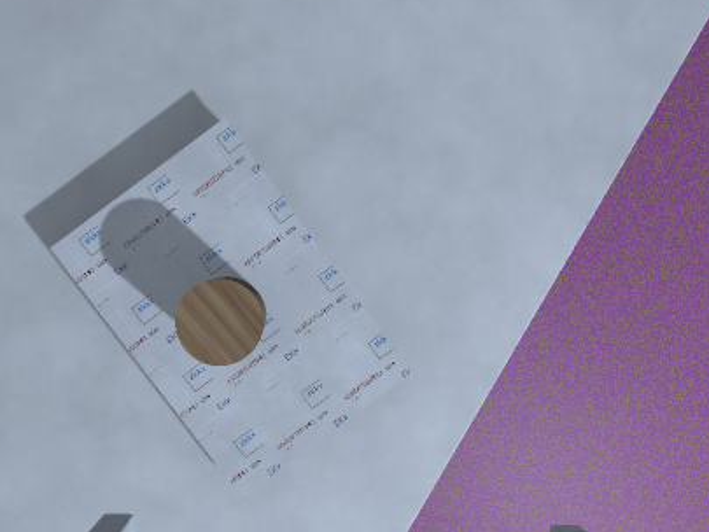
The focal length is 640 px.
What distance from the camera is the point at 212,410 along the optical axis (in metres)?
0.409

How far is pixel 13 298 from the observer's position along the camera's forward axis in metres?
0.416

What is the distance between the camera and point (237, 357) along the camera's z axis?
361mm

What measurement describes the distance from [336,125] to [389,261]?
0.099 meters

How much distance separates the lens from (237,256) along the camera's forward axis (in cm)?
41.0

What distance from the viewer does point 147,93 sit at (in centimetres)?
42.6

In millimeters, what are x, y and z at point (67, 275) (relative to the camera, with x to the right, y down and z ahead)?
(-196, 7, 420)

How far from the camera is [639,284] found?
1.154 m

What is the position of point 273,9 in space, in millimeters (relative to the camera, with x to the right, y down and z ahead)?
(-55, -170, 434)

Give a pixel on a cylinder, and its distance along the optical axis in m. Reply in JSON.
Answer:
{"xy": [221, 321], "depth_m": 0.360}

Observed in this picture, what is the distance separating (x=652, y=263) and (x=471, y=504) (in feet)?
1.738

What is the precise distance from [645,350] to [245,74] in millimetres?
971

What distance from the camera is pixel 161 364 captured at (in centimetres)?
40.5

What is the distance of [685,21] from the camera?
464mm

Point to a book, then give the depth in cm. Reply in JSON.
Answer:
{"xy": [259, 247], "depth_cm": 41.2}
